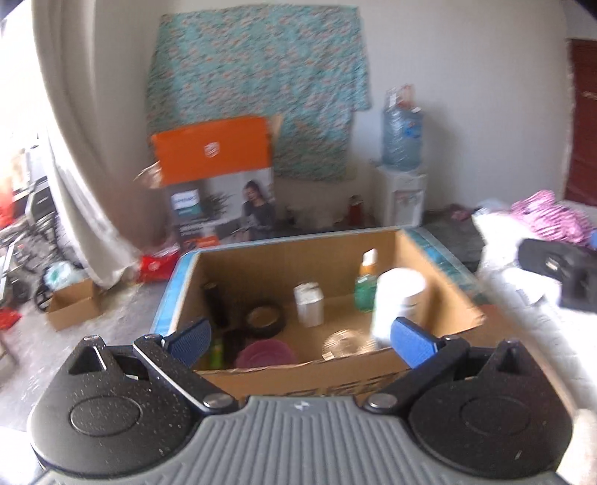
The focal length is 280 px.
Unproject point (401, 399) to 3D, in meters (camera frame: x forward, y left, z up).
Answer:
(0.061, -0.026, -0.037)

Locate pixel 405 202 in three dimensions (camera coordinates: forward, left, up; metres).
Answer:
(1.626, -0.654, 0.326)

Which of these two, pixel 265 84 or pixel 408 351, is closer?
pixel 408 351

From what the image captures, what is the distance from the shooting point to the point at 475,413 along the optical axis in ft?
0.158

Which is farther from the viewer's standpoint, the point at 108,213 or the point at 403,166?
the point at 403,166

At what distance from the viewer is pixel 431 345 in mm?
95

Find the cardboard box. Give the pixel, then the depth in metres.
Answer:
(299,377), 0.219 metres

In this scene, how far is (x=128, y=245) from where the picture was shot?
3.925 ft

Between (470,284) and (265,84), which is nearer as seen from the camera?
(470,284)

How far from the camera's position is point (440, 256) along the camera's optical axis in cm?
55.3

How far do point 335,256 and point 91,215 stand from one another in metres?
1.245

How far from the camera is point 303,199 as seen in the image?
1.809 m

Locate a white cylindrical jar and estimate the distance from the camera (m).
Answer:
[397,302], 0.294 m

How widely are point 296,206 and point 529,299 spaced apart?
5.057ft

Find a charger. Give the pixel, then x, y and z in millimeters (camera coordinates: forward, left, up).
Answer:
(309,304), at (386, -12, -70)

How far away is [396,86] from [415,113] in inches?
12.11

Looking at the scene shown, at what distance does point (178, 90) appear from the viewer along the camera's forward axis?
4.527 ft

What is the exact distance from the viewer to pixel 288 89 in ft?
4.806

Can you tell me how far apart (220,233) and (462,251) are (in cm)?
133.9

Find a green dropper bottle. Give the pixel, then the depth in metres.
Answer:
(365, 284), 0.404 metres

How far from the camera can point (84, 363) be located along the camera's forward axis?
0.232 feet
